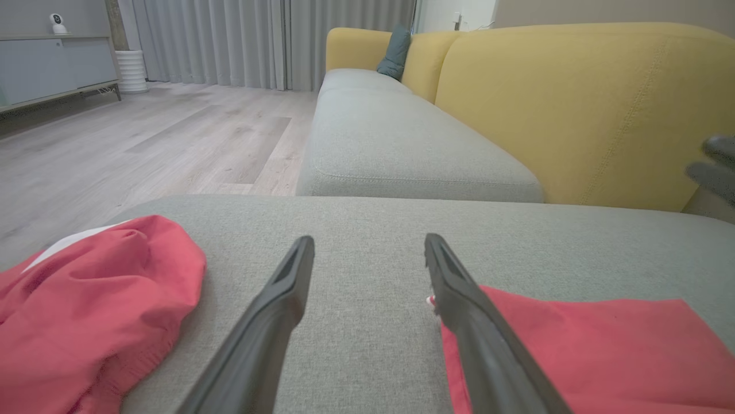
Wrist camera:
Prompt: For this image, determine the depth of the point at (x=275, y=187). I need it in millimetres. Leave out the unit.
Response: 1214

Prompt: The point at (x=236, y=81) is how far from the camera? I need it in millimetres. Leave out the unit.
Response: 3285

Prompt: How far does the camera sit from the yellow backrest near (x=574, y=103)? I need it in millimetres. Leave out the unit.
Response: 615

